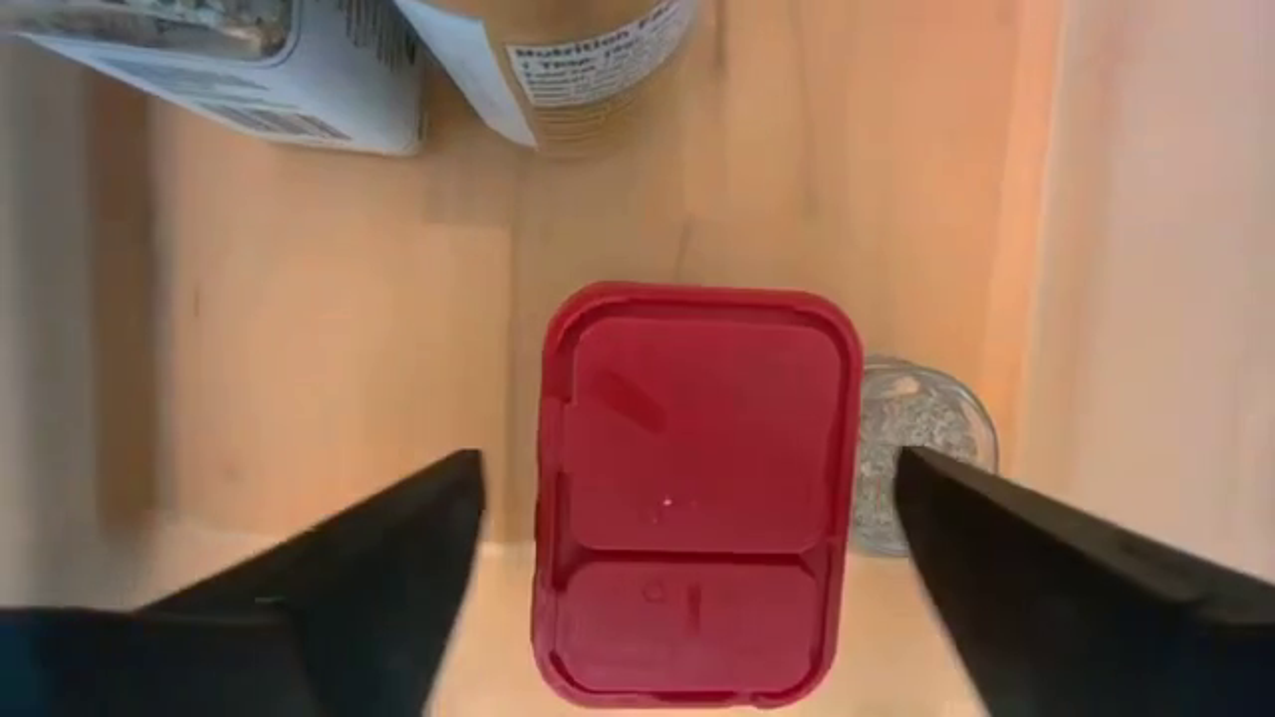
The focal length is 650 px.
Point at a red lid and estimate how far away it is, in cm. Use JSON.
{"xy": [702, 387], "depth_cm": 9.0}
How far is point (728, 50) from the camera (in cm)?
16.9
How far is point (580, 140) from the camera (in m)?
0.15
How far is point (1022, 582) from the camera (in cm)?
7.7
